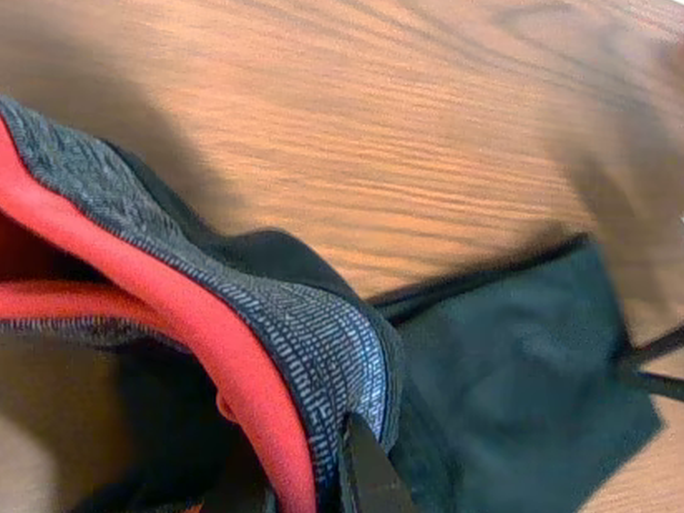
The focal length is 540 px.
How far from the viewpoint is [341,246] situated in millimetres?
307

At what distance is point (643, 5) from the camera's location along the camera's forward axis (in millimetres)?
570

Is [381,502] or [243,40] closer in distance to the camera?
[381,502]

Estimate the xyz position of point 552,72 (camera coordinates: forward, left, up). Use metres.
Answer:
(0.456, -0.173, 0.153)

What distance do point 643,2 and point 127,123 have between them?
55.8cm

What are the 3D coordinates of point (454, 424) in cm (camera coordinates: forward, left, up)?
(30.3, -6.1, -9.3)

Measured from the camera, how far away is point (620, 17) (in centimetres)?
54.0

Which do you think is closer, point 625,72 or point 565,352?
point 565,352

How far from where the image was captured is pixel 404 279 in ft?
1.06

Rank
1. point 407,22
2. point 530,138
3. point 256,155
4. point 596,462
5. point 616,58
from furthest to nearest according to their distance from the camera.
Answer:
point 616,58
point 530,138
point 407,22
point 596,462
point 256,155

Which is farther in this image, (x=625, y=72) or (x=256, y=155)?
(x=625, y=72)

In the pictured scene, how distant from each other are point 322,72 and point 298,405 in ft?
0.94

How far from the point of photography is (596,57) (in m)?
0.50

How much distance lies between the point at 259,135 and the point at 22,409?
0.18 meters

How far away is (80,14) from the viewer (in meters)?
0.26

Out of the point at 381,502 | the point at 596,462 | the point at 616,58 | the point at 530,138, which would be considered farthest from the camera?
the point at 616,58

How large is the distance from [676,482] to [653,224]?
0.674ft

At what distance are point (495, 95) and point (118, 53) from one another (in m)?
0.27

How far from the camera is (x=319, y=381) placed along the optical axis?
0.09 meters

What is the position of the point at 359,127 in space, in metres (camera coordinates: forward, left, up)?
(0.336, -0.010, 0.080)

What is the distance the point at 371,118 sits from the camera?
1.126 feet

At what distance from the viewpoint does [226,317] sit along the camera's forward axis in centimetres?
8.1

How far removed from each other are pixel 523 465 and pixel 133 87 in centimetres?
30.3
